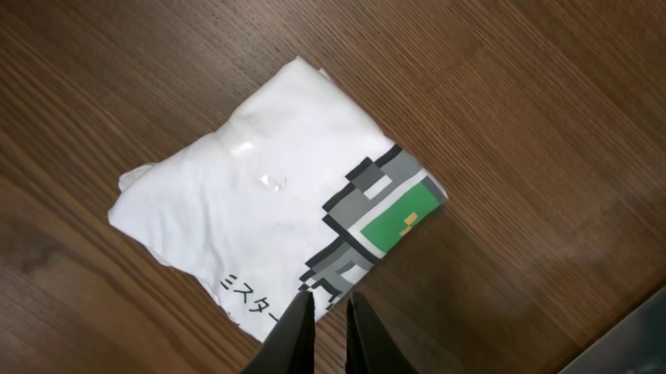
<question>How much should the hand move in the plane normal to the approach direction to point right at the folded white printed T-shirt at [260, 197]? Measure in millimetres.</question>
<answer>left 47 mm, then down 30 mm</answer>
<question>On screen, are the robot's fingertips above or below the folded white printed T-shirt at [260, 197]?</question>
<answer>below</answer>
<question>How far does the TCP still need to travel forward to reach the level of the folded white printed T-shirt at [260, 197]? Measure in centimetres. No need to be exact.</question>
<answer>about 12 cm</answer>
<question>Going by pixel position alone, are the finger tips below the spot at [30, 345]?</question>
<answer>no</answer>
